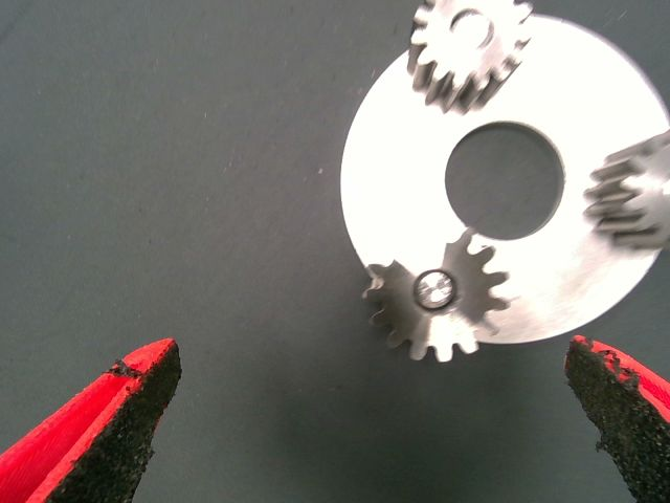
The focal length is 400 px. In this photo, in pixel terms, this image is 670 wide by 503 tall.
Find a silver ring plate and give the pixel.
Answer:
[586, 283]

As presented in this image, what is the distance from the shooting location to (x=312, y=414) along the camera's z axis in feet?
0.631

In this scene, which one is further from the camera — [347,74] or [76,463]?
[347,74]

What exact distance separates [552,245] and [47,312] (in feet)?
0.810

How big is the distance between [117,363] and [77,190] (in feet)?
0.514

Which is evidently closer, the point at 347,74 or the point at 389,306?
the point at 389,306

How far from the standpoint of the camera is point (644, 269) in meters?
0.170

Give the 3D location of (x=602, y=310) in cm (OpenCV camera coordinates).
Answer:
(11.4, 2.8, 17.3)

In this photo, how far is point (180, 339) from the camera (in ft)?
0.646

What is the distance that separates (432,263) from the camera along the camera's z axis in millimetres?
179

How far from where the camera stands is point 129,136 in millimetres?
196

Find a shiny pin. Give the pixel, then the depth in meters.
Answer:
(433, 289), 0.151 meters

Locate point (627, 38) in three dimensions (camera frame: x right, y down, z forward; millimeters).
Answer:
(125, -90, 173)

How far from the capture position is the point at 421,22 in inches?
5.85

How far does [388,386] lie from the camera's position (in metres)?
0.188

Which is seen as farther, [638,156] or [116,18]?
[116,18]

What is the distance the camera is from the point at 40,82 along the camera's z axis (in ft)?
0.660

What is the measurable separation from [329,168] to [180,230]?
7.8 cm

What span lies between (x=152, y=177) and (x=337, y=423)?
0.489 feet

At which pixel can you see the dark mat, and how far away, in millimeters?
[179,179], 194 millimeters
